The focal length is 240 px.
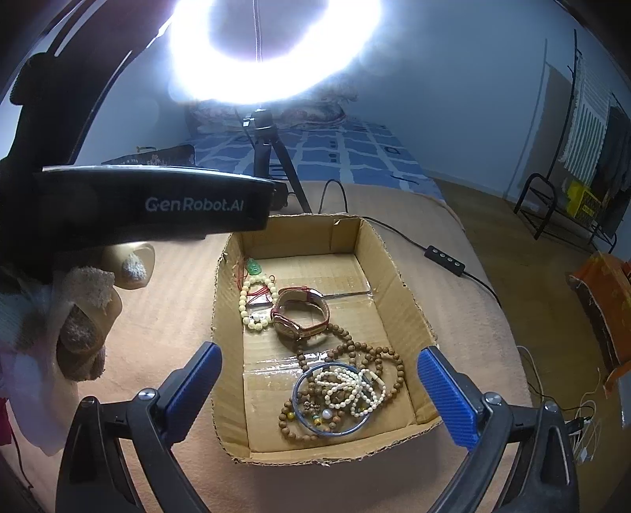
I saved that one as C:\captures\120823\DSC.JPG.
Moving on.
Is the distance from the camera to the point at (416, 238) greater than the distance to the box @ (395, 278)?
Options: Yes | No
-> Yes
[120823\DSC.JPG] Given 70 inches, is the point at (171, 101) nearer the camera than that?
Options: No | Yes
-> Yes
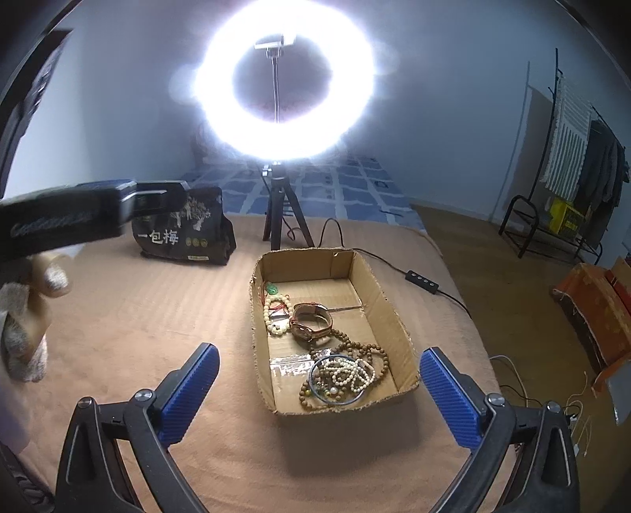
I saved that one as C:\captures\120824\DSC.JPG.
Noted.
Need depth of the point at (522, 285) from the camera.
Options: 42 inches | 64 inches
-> 42 inches
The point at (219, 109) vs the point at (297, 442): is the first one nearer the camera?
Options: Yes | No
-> No
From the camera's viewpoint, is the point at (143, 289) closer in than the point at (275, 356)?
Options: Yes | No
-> No
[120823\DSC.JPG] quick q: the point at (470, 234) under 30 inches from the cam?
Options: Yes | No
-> No
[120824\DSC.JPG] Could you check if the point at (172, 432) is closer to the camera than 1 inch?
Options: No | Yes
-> No
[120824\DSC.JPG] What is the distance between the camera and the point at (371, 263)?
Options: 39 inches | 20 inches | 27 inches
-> 20 inches
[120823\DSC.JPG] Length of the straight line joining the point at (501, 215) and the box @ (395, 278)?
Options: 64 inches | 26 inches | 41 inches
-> 64 inches
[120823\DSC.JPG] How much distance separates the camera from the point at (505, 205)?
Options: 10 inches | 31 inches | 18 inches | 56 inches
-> 56 inches
